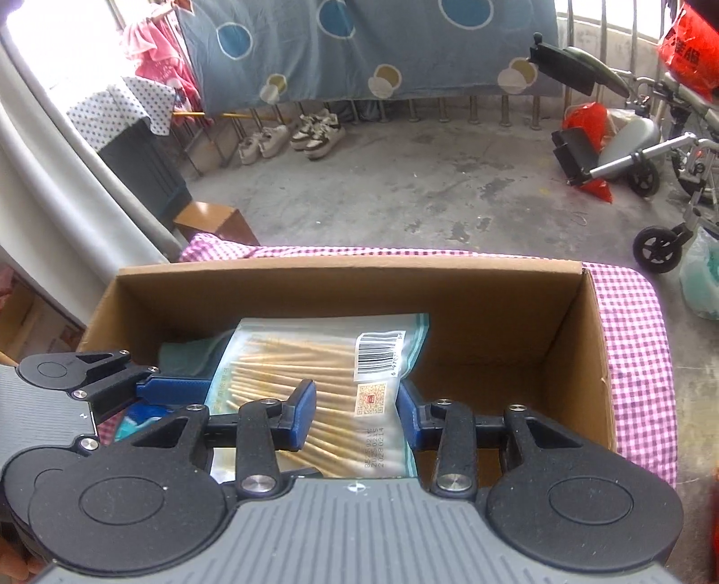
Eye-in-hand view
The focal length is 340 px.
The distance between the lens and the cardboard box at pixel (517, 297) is 6 inches.
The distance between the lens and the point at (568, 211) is 34 inches.
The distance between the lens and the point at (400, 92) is 48 inches.
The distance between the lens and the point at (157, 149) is 43 inches.
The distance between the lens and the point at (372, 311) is 8 inches.
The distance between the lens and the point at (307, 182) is 49 inches.
